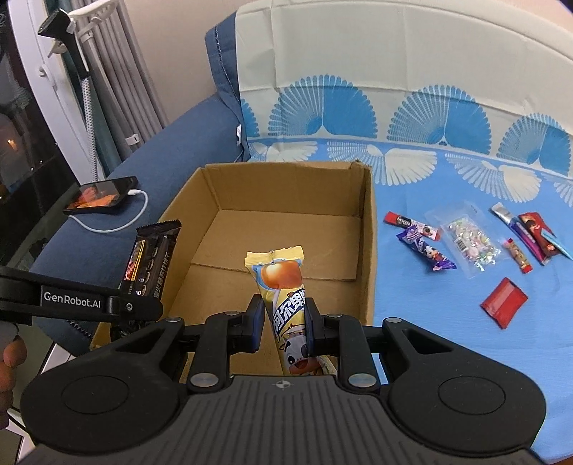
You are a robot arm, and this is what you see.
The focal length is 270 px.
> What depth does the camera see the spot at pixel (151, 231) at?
Maybe 21.5 cm.
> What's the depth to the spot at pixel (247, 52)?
It's roughly 51.0 cm from the lens.
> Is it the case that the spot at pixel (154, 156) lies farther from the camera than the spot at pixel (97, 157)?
no
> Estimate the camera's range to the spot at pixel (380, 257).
Approximately 39.1 cm.
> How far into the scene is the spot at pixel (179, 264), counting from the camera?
Approximately 37.8 cm.
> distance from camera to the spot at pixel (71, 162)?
Approximately 78.4 cm.
